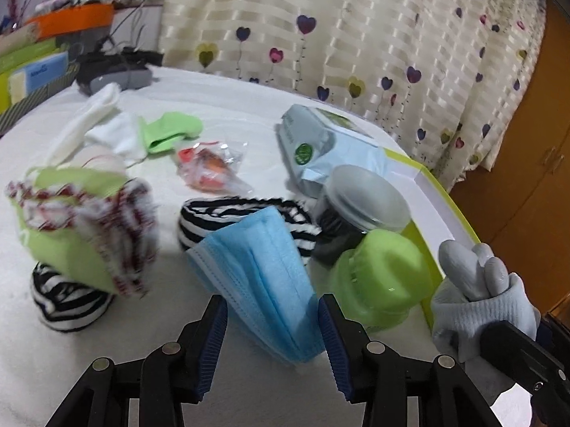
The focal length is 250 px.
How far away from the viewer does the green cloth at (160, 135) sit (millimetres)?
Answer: around 205 mm
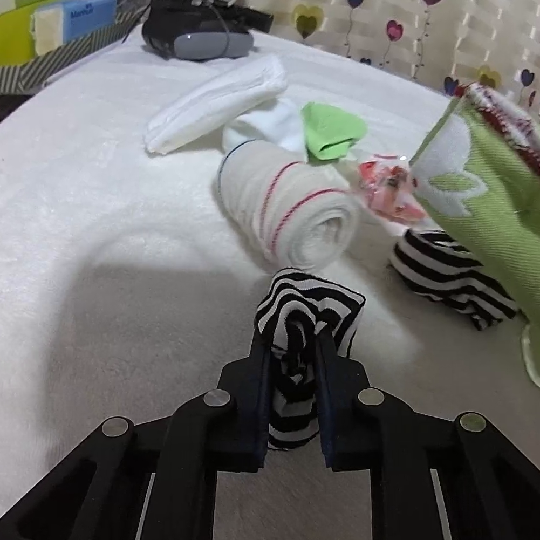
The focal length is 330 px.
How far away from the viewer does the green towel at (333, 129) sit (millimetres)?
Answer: around 247 mm
